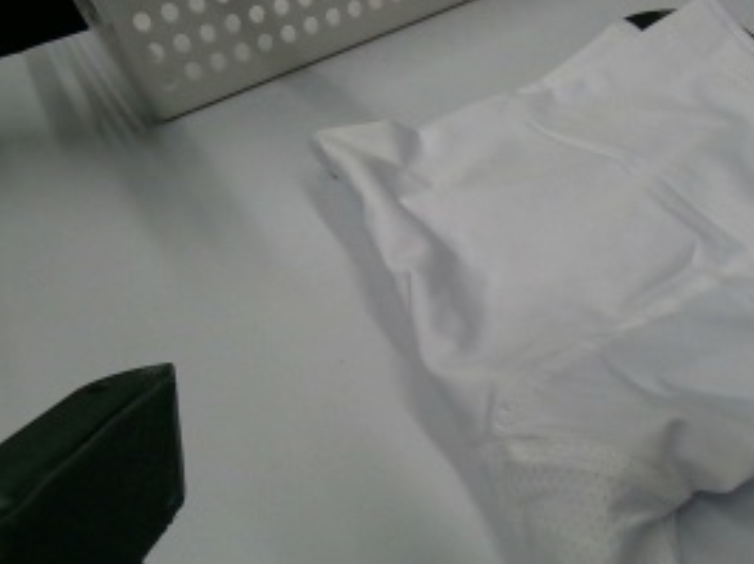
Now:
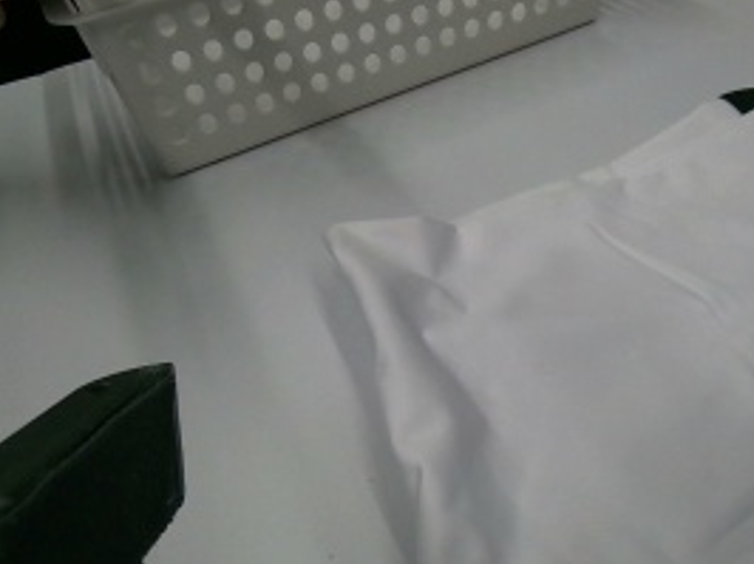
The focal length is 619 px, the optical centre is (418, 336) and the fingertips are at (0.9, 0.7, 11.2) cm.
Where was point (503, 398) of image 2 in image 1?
[468, 239]
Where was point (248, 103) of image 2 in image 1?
[227, 52]
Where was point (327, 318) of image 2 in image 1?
[318, 209]
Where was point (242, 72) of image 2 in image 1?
[222, 23]
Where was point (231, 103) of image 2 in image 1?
[213, 52]
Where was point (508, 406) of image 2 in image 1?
[474, 244]
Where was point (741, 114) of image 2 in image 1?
[640, 31]
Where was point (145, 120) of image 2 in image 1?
[139, 68]
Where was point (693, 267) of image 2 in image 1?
[610, 142]
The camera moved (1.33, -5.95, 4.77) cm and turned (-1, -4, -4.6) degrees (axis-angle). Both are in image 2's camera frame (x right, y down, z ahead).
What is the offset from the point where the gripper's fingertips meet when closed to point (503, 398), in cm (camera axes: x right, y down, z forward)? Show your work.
Match in image 1: (468, 239)
Lens distortion: small
Corrected for the turn = (468, 239) rotated by (1, 4, 4.6) degrees = (520, 233)
Shift in y = 233 - 398 = -165 px
Pixels from centre = 233 - 336 = -103 px
Depth = (focal length * move down - pixels from centre * move ahead) / shift = (619 * (-5.95) - (-103) * 4.77) / (-165) = (-3683.05 - (-491.31)) / (-165) = -3191.74 / (-165) = 19.3 cm
Right of the camera = (x - centre x) * depth / focal length = (503 - 418) * 19.3 / 619 = 2.7 cm
Down from the camera = (y - centre y) * depth / focal length = (398 - 336) * 19.3 / 619 = 1.9 cm
Offset = (right, down, depth) - fingertips = (2.7, 1.9, 19.3) - (0.9, 0.7, 11.2) = (1.8, 1.2, 8.1) cm
Between the fingers? no
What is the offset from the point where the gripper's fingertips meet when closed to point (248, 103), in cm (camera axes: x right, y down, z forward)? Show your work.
Match in image 1: (227, 52)
Lens distortion: small
Corrected for the turn = (227, 52) rotated by (1, 4, 4.6) degrees = (295, 31)
Shift in y = 31 - 103 = -72 px
Pixels from centre = 31 - 336 = -305 px
Depth = (focal length * move down - pixels from centre * move ahead) / shift = (619 * (-5.95) - (-305) * 4.77) / (-72) = (-3683.05 - (-1454.85)) / (-72) = -2228.2 / (-72) = 30.9 cm
Right of the camera ≈ -8.6 cm
Down from the camera ≈ -11.8 cm
Offset = (right, down, depth) - fingertips = (-8.6, -11.8, 30.9) - (0.9, 0.7, 11.2) = (-9.5, -12.5, 19.7) cm
Between the fingers? no
